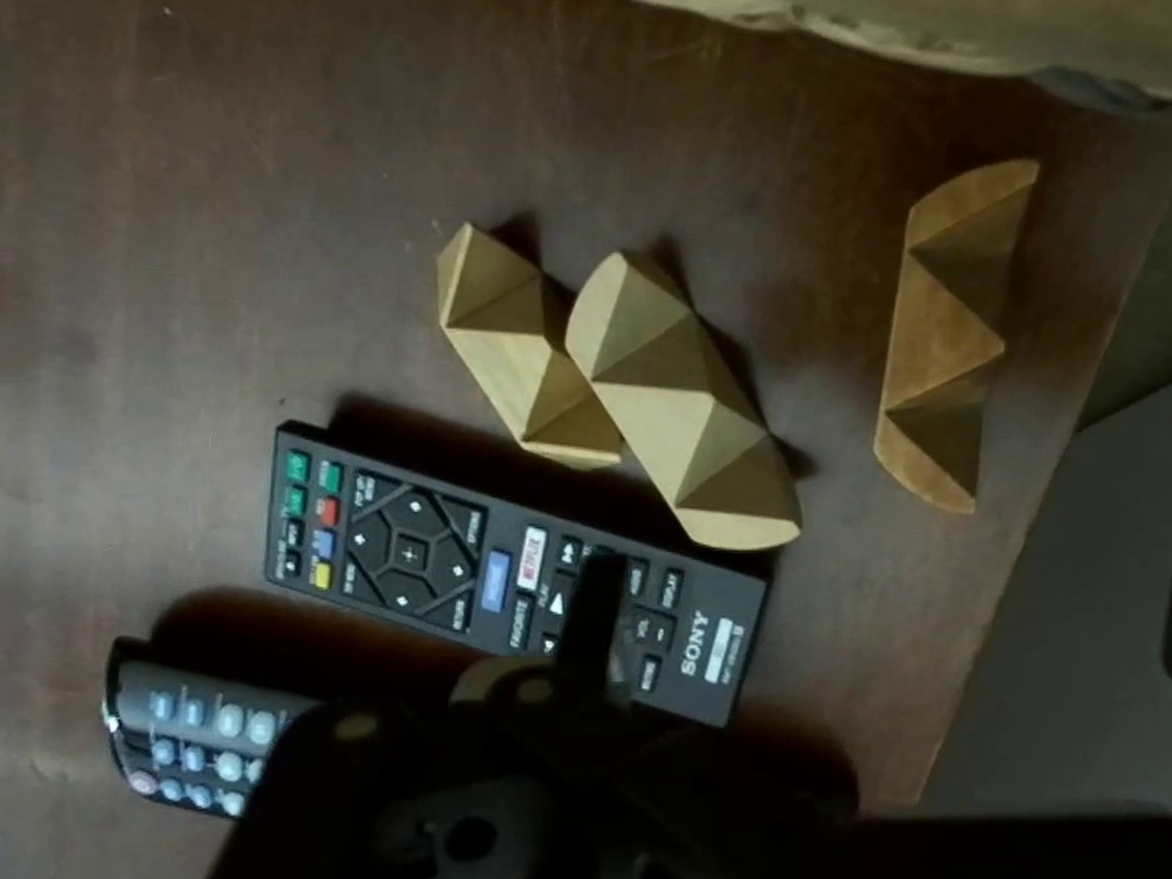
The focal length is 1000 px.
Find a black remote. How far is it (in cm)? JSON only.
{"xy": [421, 552], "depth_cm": 25.1}
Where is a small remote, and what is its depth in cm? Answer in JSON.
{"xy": [196, 726], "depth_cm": 27.7}
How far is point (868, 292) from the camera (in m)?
0.230
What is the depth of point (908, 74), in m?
0.213
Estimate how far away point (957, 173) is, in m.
0.218
